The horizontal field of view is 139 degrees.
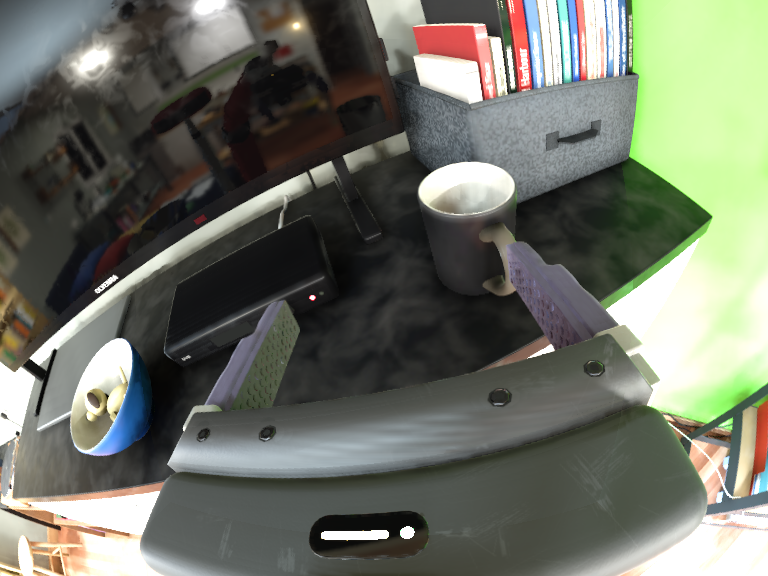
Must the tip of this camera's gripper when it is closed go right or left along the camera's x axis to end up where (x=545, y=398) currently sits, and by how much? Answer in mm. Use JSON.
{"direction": "right", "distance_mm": 24}

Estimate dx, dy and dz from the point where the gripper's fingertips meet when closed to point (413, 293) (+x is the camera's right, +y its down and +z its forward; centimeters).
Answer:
(2.2, 0.4, 15.2)

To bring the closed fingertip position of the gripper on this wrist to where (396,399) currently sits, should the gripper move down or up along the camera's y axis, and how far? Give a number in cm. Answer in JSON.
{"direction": "down", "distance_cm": 2.2}

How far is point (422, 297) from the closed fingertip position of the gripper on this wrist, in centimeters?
15.0

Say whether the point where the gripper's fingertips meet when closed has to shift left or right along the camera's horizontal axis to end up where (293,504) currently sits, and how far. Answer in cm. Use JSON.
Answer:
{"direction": "left", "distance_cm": 2.2}

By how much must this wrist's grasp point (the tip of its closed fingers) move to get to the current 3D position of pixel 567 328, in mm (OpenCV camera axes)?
(51, 11, -67)

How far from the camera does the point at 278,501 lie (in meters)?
0.05

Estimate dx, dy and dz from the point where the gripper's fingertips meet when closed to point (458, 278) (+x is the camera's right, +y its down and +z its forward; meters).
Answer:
(0.058, -0.009, 0.116)

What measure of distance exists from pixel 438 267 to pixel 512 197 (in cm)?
9.6

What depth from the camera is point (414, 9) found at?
39.3cm

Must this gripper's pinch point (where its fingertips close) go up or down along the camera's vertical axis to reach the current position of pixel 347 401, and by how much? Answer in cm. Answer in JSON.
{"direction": "down", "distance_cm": 2.4}

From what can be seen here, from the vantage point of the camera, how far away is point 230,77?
252 millimetres

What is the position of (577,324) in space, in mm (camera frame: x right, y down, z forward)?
(58, 11, 82)

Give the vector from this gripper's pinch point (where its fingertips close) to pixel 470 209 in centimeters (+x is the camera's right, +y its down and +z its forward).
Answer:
(7.8, -7.7, 14.0)

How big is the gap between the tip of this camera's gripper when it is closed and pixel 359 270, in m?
0.20

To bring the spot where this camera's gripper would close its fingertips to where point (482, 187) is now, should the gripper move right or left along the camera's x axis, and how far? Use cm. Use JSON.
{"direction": "right", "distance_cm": 8.3}

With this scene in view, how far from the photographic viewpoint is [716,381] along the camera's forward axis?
1.800 feet

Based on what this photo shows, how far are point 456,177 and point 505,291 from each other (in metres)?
0.11

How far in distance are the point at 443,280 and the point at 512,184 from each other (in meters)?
0.11

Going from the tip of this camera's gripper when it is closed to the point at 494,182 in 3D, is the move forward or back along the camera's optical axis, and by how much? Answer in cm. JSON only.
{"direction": "forward", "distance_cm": 10.2}
